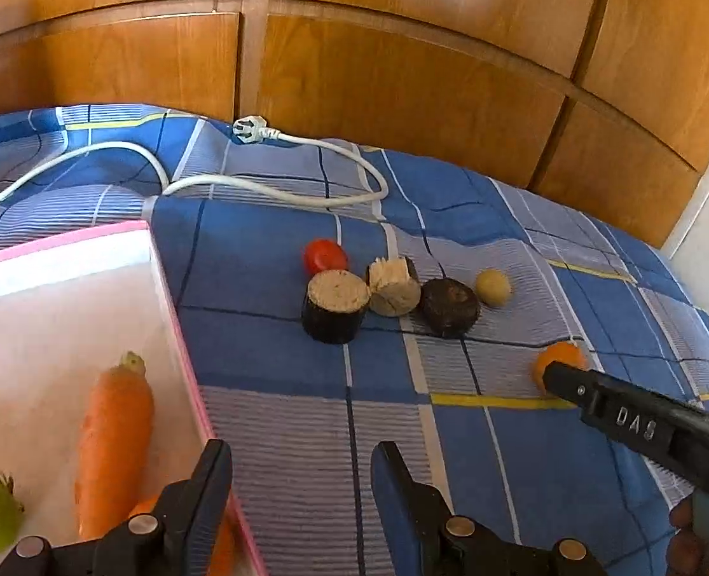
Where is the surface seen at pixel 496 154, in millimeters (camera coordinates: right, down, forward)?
(184, -174, 459)

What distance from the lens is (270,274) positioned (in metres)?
0.236

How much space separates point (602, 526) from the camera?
0.506ft

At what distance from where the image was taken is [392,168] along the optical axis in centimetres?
39.4

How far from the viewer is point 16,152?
29.8 centimetres

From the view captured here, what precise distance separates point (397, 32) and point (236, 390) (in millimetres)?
382

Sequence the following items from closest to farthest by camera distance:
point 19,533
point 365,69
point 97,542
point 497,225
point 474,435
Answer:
point 97,542 → point 19,533 → point 474,435 → point 497,225 → point 365,69

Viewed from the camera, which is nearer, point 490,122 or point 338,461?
point 338,461

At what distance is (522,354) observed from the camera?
0.241m

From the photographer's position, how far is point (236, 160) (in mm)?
336

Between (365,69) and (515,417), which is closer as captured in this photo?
(515,417)

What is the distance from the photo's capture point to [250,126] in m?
0.379

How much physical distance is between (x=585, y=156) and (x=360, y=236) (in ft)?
1.332

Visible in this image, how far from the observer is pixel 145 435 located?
12.1cm

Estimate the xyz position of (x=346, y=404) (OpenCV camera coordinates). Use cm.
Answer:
(-0.3, 5.6, 18.3)

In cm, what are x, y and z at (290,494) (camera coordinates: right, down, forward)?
(-2.4, 8.3, 14.1)

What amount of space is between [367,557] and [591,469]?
14.7 cm

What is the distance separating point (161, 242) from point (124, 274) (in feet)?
0.122

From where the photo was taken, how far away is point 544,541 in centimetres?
14.5

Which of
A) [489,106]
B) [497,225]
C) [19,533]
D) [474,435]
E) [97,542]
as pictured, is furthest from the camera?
[489,106]

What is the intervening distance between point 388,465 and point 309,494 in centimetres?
6.3

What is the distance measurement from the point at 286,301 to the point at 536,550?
0.185 metres

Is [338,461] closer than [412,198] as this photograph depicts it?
Yes
